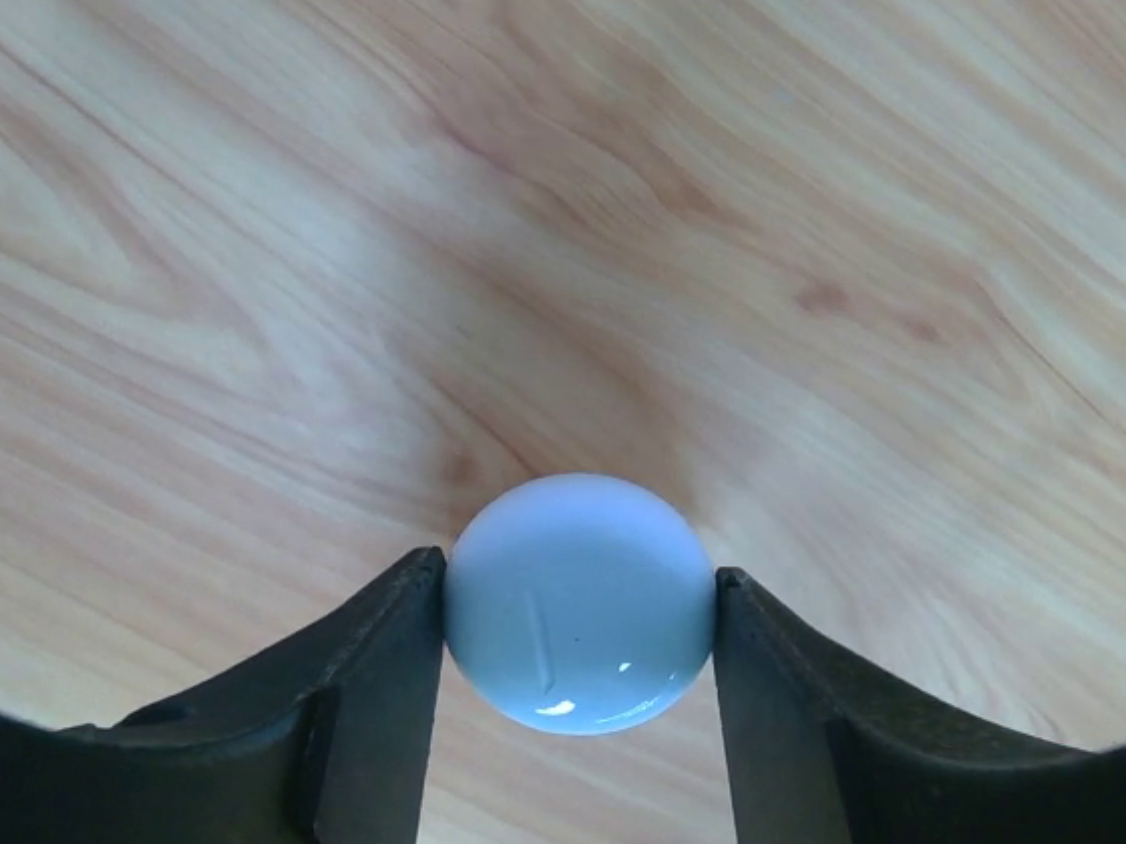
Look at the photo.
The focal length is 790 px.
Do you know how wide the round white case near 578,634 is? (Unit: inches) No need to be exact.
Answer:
2 inches.
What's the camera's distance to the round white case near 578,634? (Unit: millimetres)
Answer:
128 millimetres.
